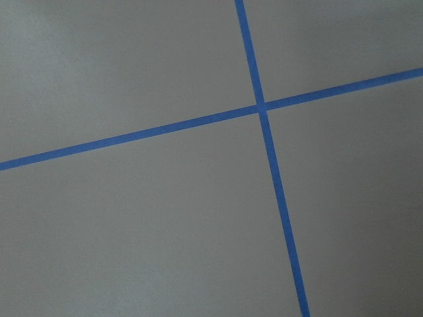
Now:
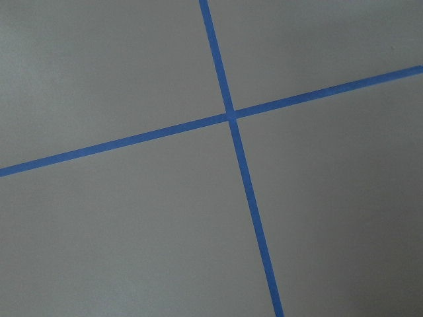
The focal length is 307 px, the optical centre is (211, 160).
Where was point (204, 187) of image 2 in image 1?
[232, 178]
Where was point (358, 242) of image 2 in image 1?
[388, 240]
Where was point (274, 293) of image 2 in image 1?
[300, 288]
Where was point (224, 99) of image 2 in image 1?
[255, 91]
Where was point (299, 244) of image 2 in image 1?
[327, 239]
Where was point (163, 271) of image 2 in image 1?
[189, 261]
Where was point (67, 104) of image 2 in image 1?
[99, 93]
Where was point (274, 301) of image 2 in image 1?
[300, 296]
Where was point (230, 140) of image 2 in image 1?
[259, 132]
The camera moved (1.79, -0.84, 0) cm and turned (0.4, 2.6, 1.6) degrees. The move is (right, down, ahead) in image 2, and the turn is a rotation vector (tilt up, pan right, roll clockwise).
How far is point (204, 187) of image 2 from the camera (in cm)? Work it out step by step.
Same point in image 1: (232, 178)
Lens distortion: small
Corrected for the turn = (232, 178) rotated by (-0.4, -2.6, -1.6) degrees = (219, 180)
Parallax in x = 219 - 204 = 15 px
Pixels from centre = 219 - 211 = 8 px
Depth = (focal length * move right - pixels from centre * move ahead) / parallax = (307 * 1.79 - 8 * 0) / 15 = (549.53 - 0) / 15 = 549.53 / 15 = 36.6 cm
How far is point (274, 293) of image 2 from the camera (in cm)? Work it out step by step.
Same point in image 1: (300, 288)
Lens distortion: small
Corrected for the turn = (300, 288) rotated by (-0.4, -2.6, -1.6) degrees = (289, 287)
Parallax in x = 289 - 274 = 15 px
Pixels from centre = 289 - 211 = 78 px
Depth = (focal length * move right - pixels from centre * move ahead) / parallax = (307 * 1.79 - 78 * 0) / 15 = (549.53 - 0) / 15 = 549.53 / 15 = 36.6 cm
